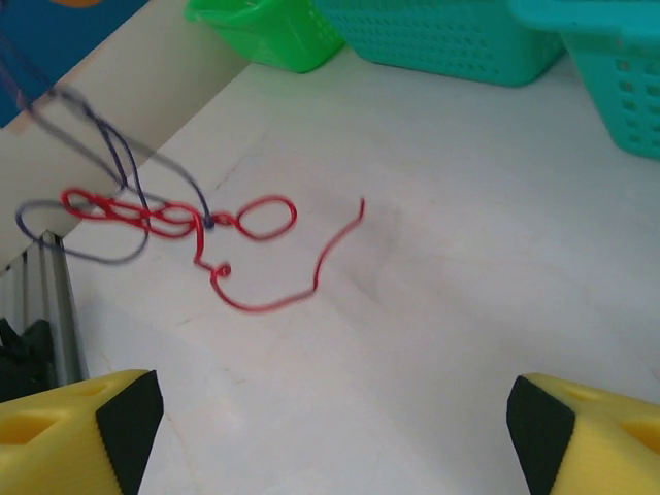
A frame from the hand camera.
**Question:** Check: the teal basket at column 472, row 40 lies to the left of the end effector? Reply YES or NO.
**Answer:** NO

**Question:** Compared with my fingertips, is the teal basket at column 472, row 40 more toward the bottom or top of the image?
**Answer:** The teal basket at column 472, row 40 is nearer the top of the image than the fingertips.

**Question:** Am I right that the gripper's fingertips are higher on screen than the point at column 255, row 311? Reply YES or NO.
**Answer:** NO.

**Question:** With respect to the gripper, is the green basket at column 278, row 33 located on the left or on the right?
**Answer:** The green basket at column 278, row 33? left.

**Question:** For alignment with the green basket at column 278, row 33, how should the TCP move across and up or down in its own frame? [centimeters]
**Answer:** The gripper should go 5.6 centimeters left and 8.3 centimeters up.

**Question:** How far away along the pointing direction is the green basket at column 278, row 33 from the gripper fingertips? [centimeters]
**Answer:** 39.8 centimeters or so.

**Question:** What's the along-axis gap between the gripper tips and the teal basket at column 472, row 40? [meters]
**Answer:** Roughly 0.230 meters.

